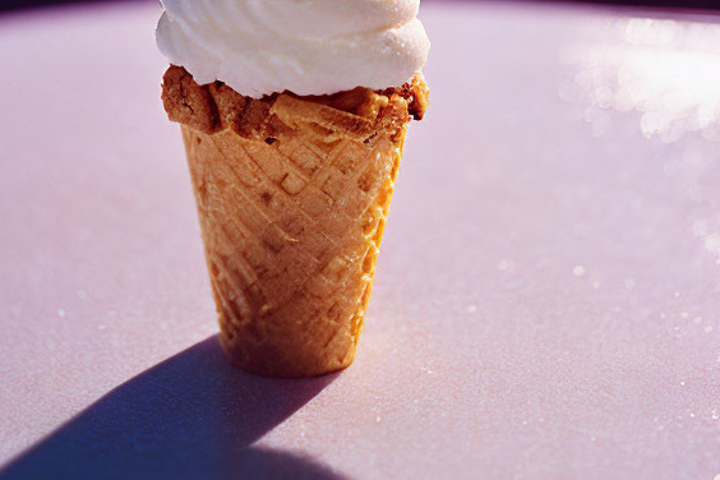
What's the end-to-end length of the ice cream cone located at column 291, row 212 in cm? 6.6 cm
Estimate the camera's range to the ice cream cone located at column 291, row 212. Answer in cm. 44.3 cm
